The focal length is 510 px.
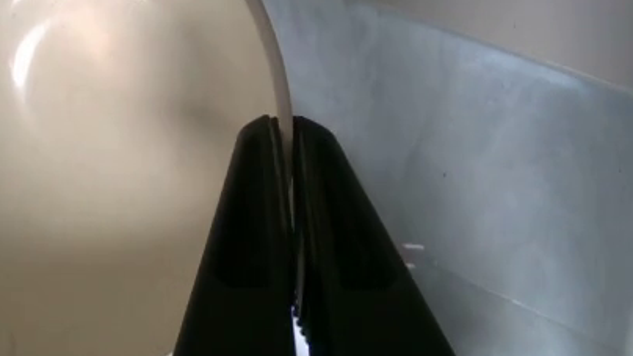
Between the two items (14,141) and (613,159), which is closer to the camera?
(14,141)

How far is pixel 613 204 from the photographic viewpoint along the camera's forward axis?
0.664 meters

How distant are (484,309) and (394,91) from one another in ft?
0.983

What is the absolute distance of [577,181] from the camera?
2.187 ft

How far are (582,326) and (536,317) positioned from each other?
0.165ft

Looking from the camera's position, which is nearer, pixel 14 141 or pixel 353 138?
pixel 14 141

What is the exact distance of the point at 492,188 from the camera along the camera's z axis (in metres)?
0.679

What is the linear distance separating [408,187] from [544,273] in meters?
0.192

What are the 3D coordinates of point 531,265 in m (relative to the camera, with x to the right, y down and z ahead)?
(0.263, 0.107, 0.681)

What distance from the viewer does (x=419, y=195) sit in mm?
690

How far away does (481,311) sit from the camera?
693 mm

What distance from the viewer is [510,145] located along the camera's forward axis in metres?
0.671

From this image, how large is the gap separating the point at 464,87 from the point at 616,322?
333 millimetres

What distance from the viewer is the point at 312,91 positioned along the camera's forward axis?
2.276ft

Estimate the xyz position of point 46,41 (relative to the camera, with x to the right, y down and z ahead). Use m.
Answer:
(-0.096, -0.048, 0.169)

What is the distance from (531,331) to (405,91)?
13.28 inches

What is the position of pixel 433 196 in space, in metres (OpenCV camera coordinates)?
(0.148, 0.023, 0.688)

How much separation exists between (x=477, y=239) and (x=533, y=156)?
0.124m

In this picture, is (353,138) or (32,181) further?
(353,138)

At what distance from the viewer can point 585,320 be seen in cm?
67.9

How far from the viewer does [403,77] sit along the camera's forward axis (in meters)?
0.679
